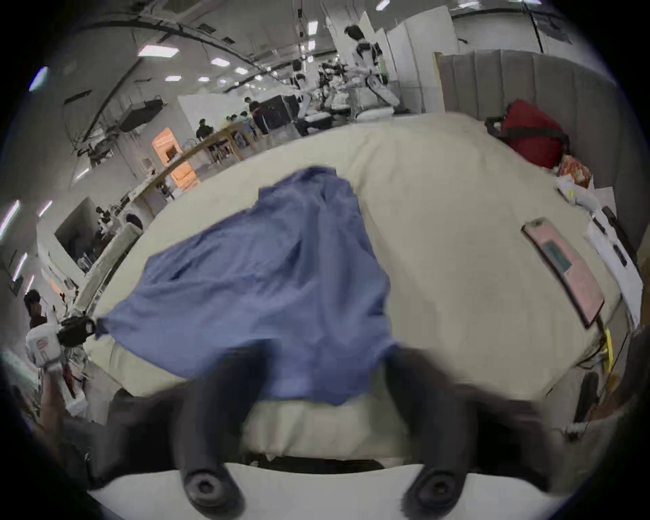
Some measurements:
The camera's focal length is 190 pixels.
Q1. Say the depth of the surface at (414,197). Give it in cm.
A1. 27.2cm

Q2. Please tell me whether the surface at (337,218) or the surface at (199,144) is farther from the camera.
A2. the surface at (199,144)

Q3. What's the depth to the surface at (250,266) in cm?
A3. 25.2cm

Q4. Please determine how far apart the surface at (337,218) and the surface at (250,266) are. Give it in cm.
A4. 13.6cm

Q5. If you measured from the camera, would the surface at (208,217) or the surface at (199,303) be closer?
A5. the surface at (199,303)

